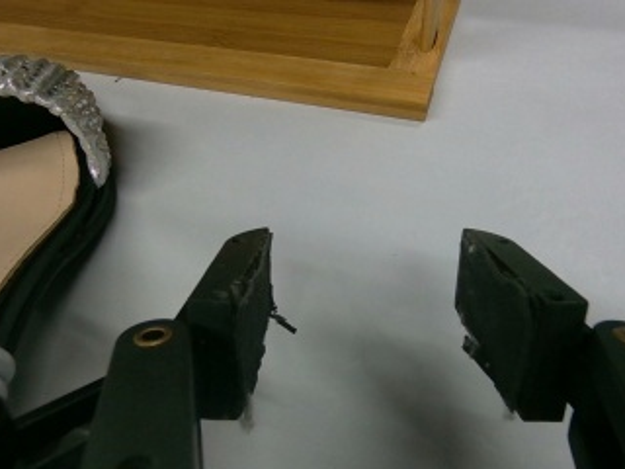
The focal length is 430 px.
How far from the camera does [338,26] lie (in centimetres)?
21.2

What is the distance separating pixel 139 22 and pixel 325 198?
0.164 meters

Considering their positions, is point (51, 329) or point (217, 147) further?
point (217, 147)

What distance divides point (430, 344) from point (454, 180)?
0.064 meters

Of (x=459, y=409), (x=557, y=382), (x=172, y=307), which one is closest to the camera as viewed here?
(x=557, y=382)

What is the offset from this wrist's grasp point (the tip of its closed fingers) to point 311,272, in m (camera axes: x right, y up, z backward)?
(-0.013, -0.006, -0.032)

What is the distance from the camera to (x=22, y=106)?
6.64 inches

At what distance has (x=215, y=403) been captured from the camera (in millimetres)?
75

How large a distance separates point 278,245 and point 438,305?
0.191ft

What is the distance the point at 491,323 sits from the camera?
0.081 meters

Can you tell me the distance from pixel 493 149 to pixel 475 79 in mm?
43

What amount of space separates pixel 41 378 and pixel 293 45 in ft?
0.563

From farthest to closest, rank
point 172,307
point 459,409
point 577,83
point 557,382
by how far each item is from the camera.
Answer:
point 577,83 → point 172,307 → point 459,409 → point 557,382

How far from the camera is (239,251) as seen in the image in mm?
89

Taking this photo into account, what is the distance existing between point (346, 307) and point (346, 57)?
4.78 inches

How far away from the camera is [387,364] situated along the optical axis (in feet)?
0.407

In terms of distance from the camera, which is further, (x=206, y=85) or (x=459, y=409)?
(x=206, y=85)

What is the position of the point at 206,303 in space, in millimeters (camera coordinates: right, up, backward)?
(-17, -11, -70)

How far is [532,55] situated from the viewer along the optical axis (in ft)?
0.626

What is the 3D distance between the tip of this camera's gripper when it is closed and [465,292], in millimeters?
30

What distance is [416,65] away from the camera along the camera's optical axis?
0.181 meters

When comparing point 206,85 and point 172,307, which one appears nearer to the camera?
point 172,307

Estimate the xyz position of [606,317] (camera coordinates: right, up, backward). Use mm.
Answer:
(88, -25, -123)

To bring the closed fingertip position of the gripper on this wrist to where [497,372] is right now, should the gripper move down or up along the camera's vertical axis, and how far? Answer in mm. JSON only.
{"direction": "down", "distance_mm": 20}

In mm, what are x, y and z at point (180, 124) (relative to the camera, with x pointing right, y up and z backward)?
(-59, 50, -194)

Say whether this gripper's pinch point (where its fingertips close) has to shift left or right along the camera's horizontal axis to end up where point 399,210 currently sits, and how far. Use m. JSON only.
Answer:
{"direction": "right", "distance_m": 0.019}

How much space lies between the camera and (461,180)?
157mm
